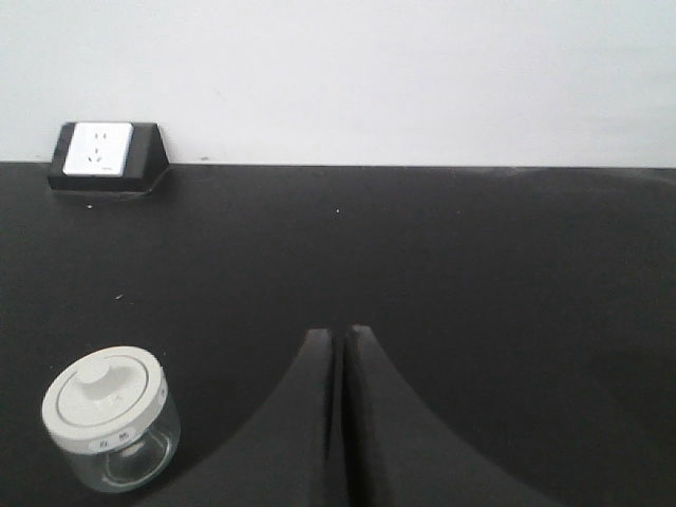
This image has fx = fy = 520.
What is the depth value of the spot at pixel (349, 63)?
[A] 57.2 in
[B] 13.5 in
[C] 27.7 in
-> C
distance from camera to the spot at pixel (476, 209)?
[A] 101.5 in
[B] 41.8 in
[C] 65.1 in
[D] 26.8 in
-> D
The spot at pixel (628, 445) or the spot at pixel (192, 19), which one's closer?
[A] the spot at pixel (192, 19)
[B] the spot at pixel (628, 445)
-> B
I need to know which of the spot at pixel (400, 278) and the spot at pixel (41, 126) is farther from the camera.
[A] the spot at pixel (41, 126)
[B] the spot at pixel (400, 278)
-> A
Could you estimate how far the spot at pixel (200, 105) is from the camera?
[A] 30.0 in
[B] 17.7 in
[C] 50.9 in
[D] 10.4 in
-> A
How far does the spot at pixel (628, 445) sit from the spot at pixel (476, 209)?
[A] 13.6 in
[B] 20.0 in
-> A
